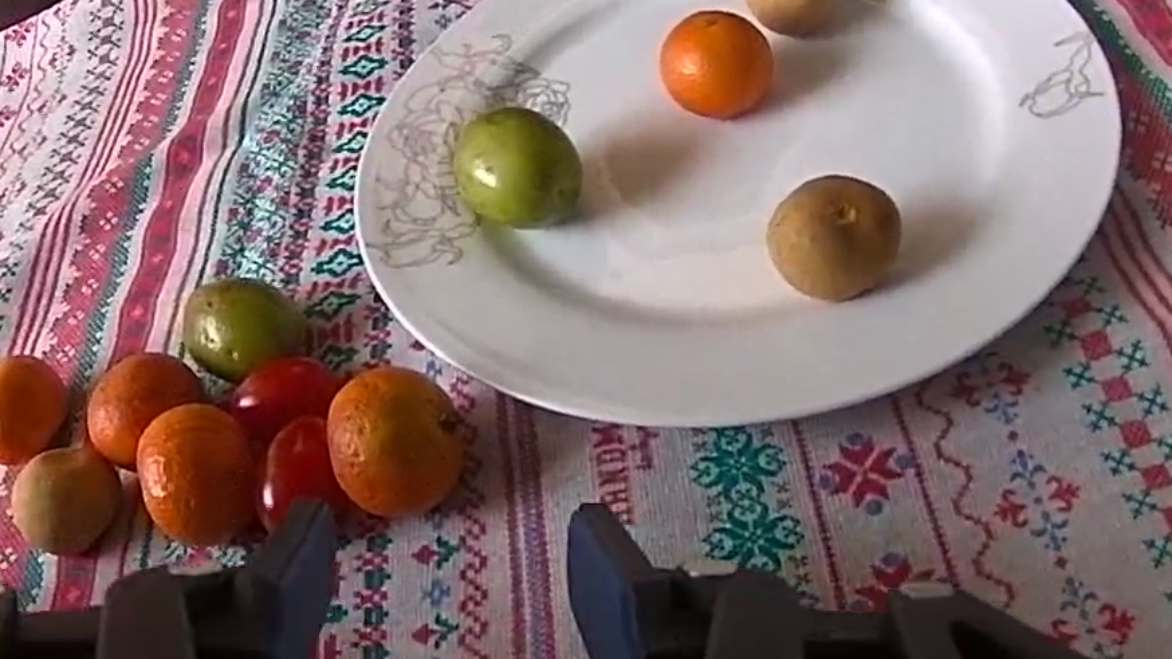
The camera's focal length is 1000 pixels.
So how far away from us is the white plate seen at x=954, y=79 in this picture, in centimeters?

approx. 23.8 cm

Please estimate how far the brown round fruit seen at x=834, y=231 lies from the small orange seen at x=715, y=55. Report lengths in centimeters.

approx. 7.4 cm

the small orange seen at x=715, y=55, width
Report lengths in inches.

approx. 1.2 in

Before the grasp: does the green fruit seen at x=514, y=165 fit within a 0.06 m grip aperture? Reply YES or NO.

YES

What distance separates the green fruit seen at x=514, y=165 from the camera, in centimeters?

approx. 23.8 cm

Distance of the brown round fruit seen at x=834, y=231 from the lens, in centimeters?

approx. 19.1 cm

